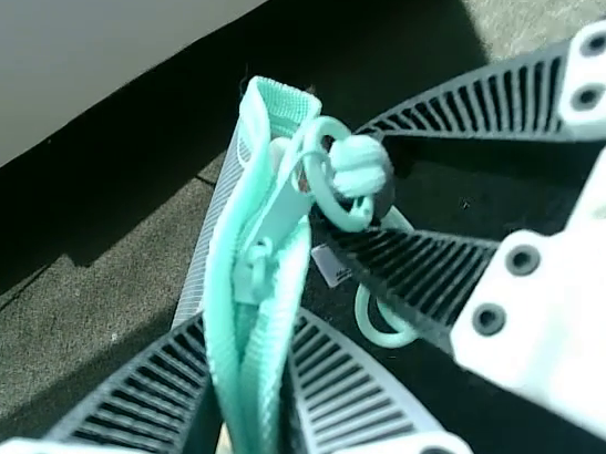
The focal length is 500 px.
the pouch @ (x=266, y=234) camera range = 11.2 centimetres
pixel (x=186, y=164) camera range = 27.1 centimetres
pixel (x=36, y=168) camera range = 28.1 centimetres
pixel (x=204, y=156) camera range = 27.1 centimetres
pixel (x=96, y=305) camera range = 25.8 centimetres
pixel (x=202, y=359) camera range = 10.2 centimetres
